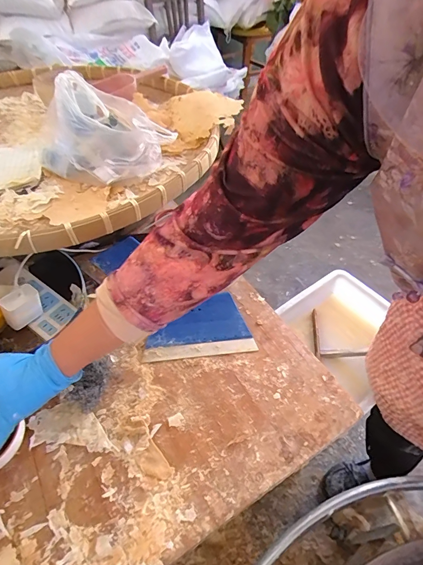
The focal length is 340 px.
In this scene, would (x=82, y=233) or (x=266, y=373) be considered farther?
(x=266, y=373)

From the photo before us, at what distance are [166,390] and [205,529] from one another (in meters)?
0.196

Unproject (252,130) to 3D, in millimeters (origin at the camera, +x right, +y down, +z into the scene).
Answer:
(29, -109, 248)

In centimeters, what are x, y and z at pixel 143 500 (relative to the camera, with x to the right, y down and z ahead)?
(-9.0, 28.9, 45.8)

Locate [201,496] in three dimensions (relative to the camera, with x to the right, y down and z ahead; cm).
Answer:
(-1.3, 28.6, 46.2)

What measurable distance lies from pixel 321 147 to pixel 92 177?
49.6cm

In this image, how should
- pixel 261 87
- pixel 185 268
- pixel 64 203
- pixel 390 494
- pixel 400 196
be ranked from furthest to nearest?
pixel 64 203
pixel 390 494
pixel 185 268
pixel 261 87
pixel 400 196

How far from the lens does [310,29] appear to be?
0.194 m

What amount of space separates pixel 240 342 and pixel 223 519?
0.262 m

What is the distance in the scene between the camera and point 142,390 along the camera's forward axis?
0.560 metres

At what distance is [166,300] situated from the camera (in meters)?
0.368

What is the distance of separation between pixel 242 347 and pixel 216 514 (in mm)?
250

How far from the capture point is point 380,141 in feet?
0.695

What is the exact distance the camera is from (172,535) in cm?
43.2

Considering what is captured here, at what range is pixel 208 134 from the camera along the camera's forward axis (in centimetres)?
67.6

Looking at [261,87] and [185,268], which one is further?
[185,268]

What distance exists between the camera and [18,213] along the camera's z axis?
1.867 feet

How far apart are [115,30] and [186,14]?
37.2 centimetres

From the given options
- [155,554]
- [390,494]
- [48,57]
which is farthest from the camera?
[48,57]

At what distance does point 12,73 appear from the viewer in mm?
898

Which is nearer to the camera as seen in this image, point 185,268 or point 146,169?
point 185,268

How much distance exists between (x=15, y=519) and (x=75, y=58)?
4.842 feet

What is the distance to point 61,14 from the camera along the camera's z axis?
4.281 feet
